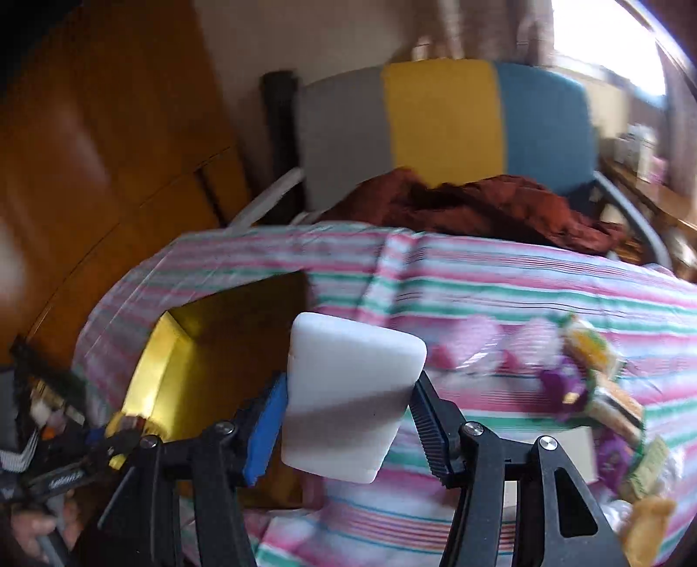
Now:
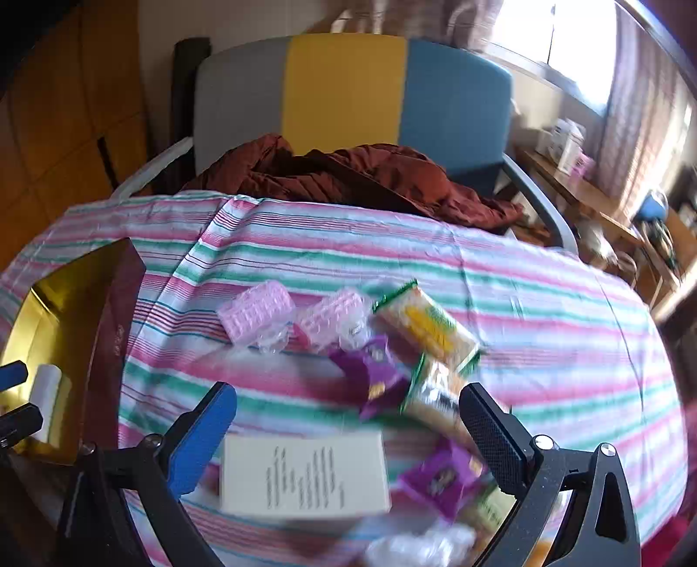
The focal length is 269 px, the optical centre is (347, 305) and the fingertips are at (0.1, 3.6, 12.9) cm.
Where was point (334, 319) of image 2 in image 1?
[540, 345]
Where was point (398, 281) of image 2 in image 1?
[559, 309]
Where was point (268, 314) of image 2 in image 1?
[483, 343]
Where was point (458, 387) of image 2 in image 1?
[615, 392]
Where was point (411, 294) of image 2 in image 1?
[572, 320]
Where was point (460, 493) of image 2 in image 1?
[621, 471]
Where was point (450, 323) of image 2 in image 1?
[602, 342]
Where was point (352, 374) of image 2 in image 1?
[551, 388]
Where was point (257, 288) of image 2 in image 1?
[468, 321]
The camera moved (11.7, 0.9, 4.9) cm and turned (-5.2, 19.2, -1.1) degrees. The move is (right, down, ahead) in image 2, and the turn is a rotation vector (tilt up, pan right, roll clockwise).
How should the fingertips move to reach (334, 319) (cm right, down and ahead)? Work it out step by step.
Match in image 1: (540, 345)
Lens distortion: too large to triangulate
Depth by eye ≈ 22.9 cm
Right of the camera = (x − centre x) × depth / focal length = (334 − 347) × 22.9 / 269 = -1.1 cm
Down from the camera = (y − centre y) × depth / focal length = (319 − 305) × 22.9 / 269 = 1.2 cm
Offset = (right, down, depth) − fingertips = (-1.1, 1.2, 22.9) − (0.1, 3.6, 12.9) = (-1.2, -2.4, 10.0) cm
Between the fingers? no
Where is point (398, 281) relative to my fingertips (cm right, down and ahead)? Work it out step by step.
Match in image 1: (559, 309)
Lens distortion: too large to triangulate
Depth by eye ≈ 29.8 cm
Right of the camera ≈ 5.8 cm
Down from the camera ≈ -2.7 cm
Offset = (right, down, depth) − fingertips = (5.8, -2.7, 29.8) − (0.1, 3.6, 12.9) = (5.7, -6.3, 16.9) cm
Between the fingers? no
